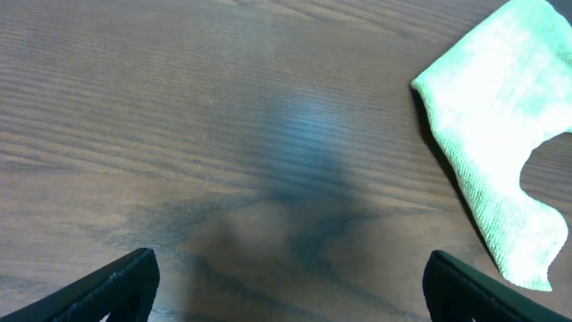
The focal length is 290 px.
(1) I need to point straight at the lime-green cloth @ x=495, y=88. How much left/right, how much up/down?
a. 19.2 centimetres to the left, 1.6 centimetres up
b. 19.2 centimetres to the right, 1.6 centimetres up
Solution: b.
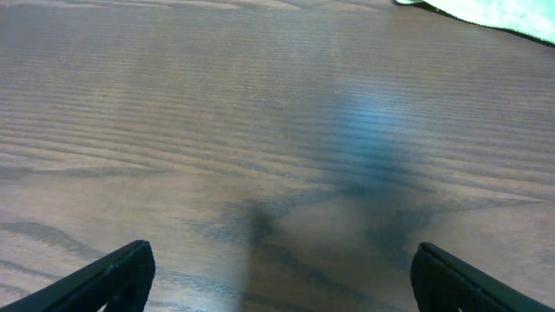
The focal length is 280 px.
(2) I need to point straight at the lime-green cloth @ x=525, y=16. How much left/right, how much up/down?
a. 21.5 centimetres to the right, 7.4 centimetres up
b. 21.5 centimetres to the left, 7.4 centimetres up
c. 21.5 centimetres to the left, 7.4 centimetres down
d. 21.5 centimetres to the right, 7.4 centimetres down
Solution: a.
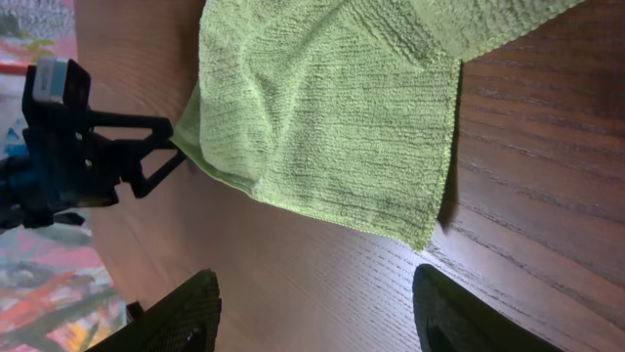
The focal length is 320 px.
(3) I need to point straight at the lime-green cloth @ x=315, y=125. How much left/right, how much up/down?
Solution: 0.3 centimetres to the right, 1.0 centimetres up
